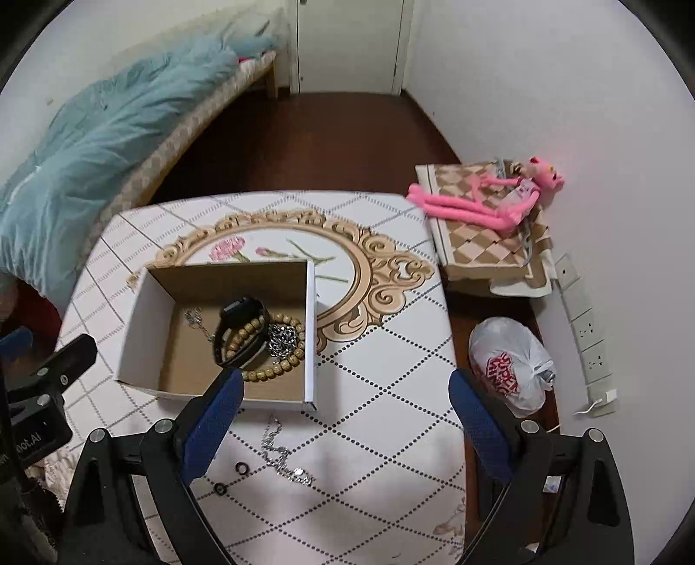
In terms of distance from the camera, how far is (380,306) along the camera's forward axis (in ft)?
0.95

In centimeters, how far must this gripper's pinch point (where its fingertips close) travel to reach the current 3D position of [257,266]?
14.3

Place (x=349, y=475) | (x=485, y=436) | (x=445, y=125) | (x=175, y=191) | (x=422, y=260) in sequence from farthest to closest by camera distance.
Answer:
(x=445, y=125) → (x=175, y=191) → (x=422, y=260) → (x=349, y=475) → (x=485, y=436)

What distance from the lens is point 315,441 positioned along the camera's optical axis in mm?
216

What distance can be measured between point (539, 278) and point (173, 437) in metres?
0.80

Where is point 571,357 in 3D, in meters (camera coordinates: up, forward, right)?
(-0.168, 0.519, 0.615)

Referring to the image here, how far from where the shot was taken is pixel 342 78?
1.67 metres

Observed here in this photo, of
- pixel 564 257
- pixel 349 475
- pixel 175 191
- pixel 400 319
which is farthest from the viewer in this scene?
pixel 175 191

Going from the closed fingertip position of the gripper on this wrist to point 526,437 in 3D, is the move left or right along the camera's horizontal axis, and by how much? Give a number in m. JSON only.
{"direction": "right", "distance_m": 0.054}

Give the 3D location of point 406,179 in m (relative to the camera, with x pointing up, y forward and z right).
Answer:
(0.538, 1.135, 0.282)

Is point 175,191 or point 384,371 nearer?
point 384,371

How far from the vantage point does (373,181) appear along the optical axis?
1.11m

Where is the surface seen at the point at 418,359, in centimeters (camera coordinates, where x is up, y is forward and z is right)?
(-6.4, 26.0, 7.4)

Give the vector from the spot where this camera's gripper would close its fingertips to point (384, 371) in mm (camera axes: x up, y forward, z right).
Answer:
(-38, 124, 37)

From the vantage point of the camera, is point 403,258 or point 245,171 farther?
point 245,171

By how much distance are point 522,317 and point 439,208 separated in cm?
46.2

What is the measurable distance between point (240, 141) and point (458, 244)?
1.35 m

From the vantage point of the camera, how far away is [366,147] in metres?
1.27

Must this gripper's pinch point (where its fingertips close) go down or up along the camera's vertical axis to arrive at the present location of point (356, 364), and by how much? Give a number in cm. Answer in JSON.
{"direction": "down", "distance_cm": 3.0}

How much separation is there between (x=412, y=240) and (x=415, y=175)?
3.231 ft

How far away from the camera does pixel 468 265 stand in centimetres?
61.7

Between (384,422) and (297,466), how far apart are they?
0.295 ft

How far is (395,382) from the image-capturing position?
0.25 metres

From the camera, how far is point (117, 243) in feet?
1.07

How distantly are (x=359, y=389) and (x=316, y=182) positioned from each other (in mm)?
1034

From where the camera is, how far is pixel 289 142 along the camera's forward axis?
1277mm

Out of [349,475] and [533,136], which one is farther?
[533,136]
